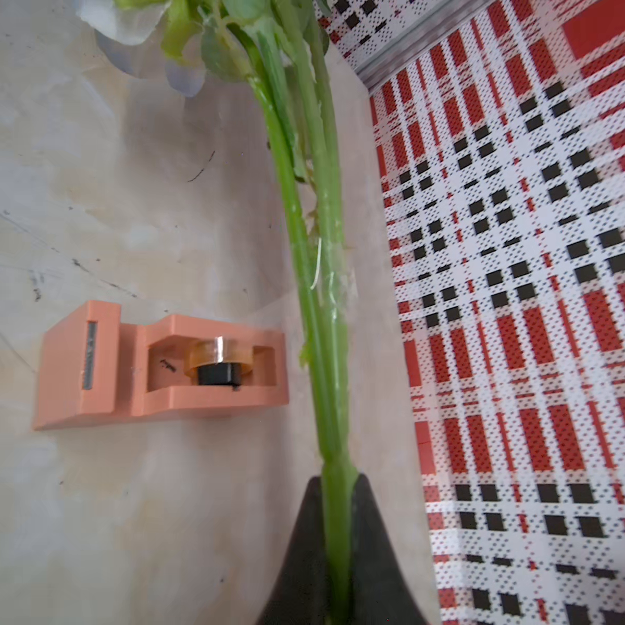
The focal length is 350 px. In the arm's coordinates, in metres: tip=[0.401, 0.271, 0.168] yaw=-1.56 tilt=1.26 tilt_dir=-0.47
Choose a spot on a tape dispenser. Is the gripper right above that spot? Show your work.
Tape dispenser: pixel (155, 372)
Spot straight below the gripper: (79, 516)
Gap right in the image ~ 0.003 m
Gap up in the image ~ 0.063 m
Image right, in the arm's axes = (cos(yaw), sin(yaw)) = (cos(-1.56), sin(-1.56)) = (0.011, -1.000)
Image up, in the arm's axes = (-sin(yaw), cos(yaw)) = (1.000, 0.011)
Move = gap right * image right + gap up * image up = 0.003 * (0.011, -1.000) + 0.063 * (1.000, 0.011) = (0.063, -0.002) m
New position = tip + move = (0.401, 0.271) + (0.063, -0.002) = (0.464, 0.269) m
Length of the move = sqrt(0.063**2 + (-0.002)**2) = 0.063 m
Lined up (within 0.02 m)? 0.063 >= 0.02, so no
